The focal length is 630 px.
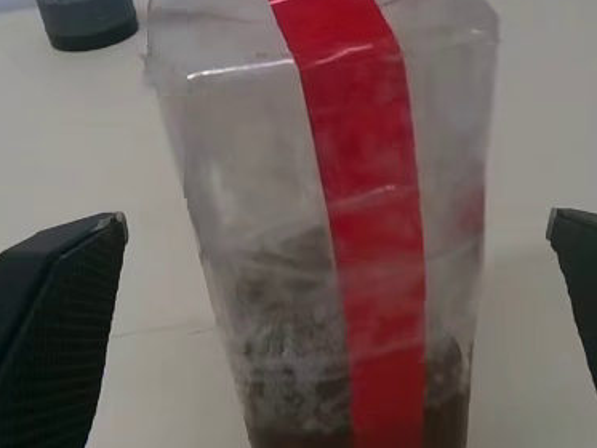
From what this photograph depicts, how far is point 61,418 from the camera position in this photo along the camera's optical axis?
0.242 feet

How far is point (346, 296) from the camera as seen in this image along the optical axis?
95mm

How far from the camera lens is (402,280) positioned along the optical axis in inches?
3.71

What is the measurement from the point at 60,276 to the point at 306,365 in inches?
1.71

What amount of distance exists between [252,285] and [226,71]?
0.035 m

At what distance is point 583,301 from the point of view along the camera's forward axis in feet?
0.308

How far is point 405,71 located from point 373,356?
0.155 ft

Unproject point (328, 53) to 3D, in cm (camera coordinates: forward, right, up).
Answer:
(7.2, 0.4, 2.0)

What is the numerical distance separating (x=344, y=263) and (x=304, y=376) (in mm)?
24

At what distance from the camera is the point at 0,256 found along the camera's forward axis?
78mm

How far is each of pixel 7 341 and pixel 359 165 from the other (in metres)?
0.046

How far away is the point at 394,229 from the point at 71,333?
0.145 feet

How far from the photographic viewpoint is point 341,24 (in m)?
0.074

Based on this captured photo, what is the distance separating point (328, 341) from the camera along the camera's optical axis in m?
0.100

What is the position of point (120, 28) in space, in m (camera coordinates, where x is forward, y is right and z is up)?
(0.447, -0.128, 0.142)

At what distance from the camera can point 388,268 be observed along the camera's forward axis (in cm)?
9.3

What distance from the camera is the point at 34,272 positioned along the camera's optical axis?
7.3 centimetres

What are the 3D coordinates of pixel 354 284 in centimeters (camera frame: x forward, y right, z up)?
(9.4, 0.8, -0.9)
